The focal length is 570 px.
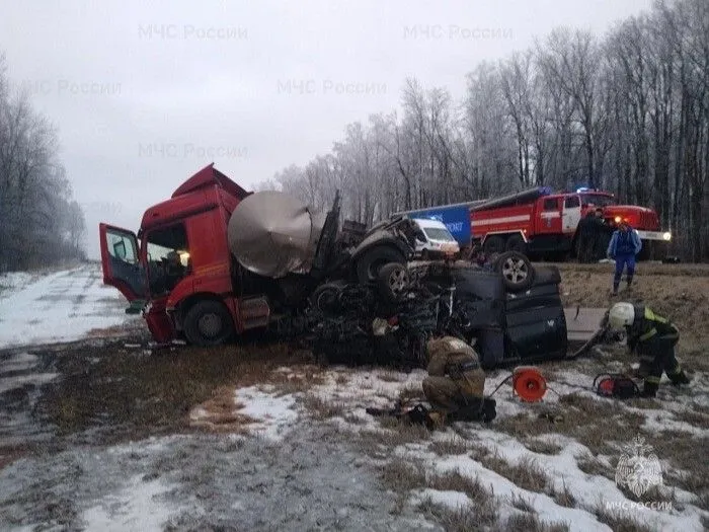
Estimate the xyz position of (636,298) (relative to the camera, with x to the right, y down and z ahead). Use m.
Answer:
(5.63, 0.65, 11.30)

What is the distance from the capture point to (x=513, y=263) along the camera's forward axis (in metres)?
8.37

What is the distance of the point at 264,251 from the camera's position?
9.37 m

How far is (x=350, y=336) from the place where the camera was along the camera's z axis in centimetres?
804

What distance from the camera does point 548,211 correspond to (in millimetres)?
19594

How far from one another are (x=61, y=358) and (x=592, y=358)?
28.1 feet

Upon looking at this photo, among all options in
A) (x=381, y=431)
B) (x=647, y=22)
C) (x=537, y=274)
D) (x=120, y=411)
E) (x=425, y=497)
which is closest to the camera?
(x=425, y=497)

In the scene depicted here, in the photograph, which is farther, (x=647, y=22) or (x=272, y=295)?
(x=647, y=22)

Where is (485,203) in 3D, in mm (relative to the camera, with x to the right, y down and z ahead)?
(5431, -2600, 23438)

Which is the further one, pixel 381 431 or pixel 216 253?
pixel 216 253

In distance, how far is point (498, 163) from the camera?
38812mm

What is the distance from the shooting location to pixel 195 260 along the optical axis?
388 inches

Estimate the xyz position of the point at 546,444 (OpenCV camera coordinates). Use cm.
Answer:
(165, 153, 487)

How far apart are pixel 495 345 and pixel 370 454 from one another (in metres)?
3.73

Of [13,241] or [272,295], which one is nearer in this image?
[272,295]

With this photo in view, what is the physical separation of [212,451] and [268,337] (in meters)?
5.91

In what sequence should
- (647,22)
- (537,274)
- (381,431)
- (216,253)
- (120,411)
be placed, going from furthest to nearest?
(647,22) → (216,253) → (537,274) → (120,411) → (381,431)

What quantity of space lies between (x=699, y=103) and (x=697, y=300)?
25110 millimetres

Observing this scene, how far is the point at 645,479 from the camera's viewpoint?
412cm

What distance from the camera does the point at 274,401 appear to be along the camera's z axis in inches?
251

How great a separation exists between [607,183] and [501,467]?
128 feet

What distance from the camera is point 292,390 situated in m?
6.79

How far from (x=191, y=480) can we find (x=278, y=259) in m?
5.61
